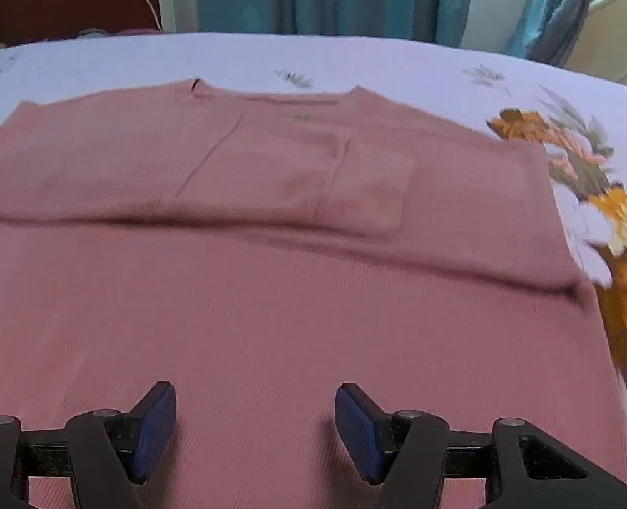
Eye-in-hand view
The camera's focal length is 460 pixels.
Looking through the camera, point 392,388 is about 0.202 meters away.
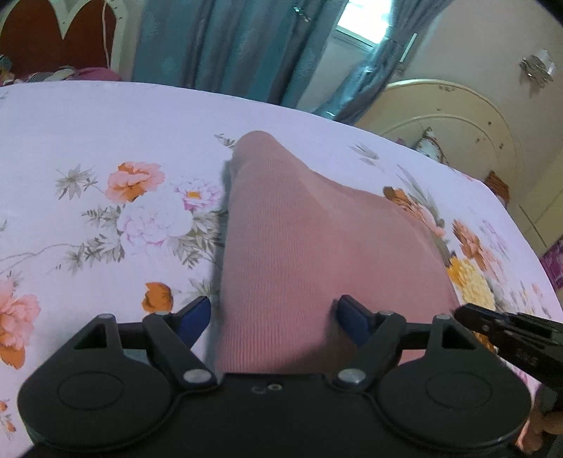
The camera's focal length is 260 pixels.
Looking through the camera, the floral bed sheet @ 106,141 is about 0.239 meters away.
